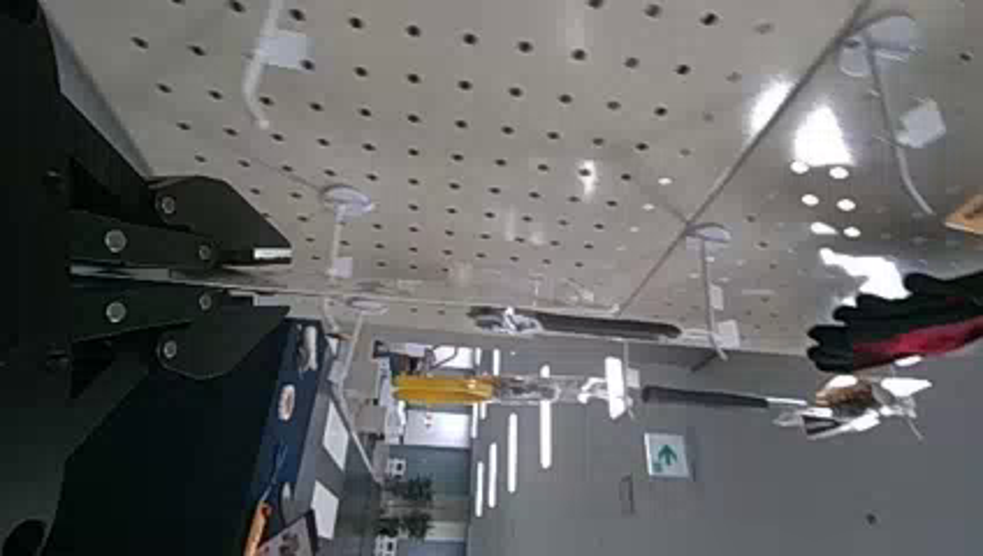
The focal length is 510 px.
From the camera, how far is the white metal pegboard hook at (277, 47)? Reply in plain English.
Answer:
The camera sees the white metal pegboard hook at (277, 47) at a depth of 26.6 centimetres.
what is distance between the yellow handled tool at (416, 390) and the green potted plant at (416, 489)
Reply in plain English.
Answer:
The distance of the yellow handled tool at (416, 390) from the green potted plant at (416, 489) is about 606.9 centimetres.
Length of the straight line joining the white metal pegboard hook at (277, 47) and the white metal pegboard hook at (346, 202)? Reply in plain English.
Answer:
Measured in 3D, the distance from the white metal pegboard hook at (277, 47) to the white metal pegboard hook at (346, 202) is 12.5 centimetres.
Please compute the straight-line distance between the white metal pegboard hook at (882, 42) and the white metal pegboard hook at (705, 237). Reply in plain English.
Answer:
Measured in 3D, the distance from the white metal pegboard hook at (882, 42) to the white metal pegboard hook at (705, 237) is 17.2 centimetres.
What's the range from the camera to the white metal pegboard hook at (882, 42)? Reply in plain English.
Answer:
The picture puts the white metal pegboard hook at (882, 42) at a depth of 25.2 centimetres.
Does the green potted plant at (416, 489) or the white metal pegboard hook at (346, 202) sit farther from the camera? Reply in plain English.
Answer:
Between the white metal pegboard hook at (346, 202) and the green potted plant at (416, 489), the one that lies farther from the camera is the green potted plant.
